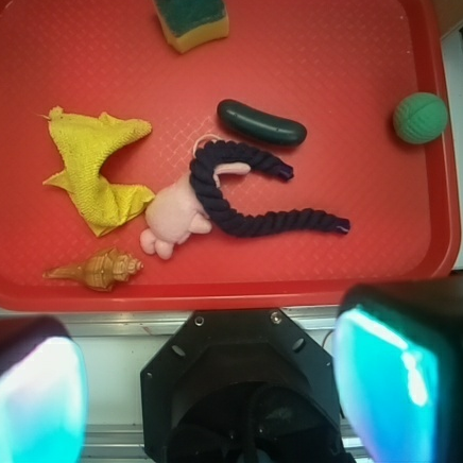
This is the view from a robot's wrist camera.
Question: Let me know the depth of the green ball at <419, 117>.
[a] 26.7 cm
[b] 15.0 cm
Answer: a

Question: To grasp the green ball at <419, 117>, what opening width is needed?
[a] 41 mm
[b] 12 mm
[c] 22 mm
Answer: a

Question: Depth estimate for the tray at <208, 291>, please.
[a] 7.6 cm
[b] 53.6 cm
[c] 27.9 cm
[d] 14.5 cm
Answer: c

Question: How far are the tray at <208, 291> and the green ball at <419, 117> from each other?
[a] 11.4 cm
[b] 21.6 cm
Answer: b

